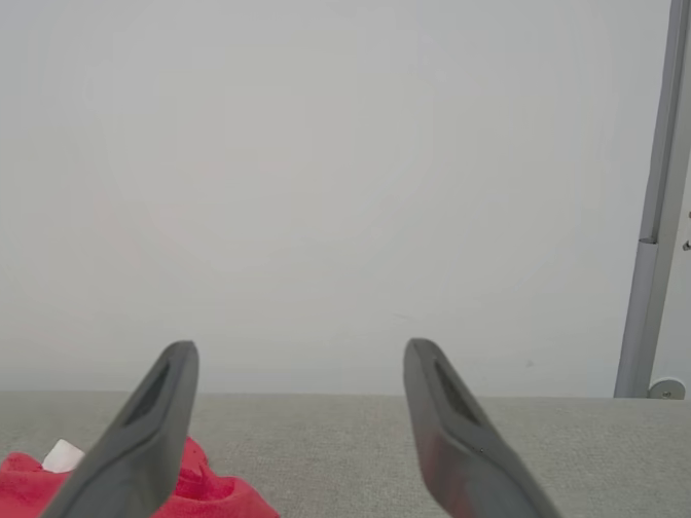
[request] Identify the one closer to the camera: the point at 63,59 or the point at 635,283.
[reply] The point at 63,59.
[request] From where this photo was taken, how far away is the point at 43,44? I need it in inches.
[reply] 21.8 inches.
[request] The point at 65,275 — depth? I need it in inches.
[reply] 24.9 inches.
